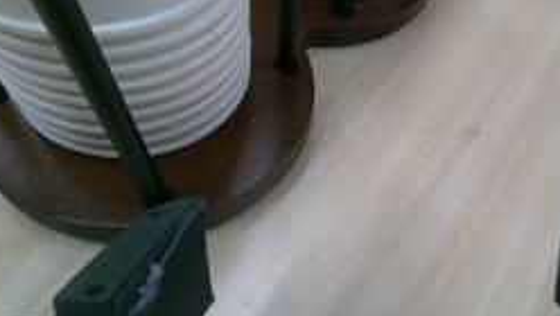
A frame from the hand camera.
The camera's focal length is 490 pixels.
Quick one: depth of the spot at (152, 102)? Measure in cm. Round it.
13 cm.
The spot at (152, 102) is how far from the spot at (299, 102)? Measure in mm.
51 mm.
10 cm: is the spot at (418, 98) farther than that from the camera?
Yes.
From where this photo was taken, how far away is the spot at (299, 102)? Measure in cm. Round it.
16 cm.
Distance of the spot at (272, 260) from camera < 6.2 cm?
No.
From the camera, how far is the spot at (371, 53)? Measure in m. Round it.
0.20 m.
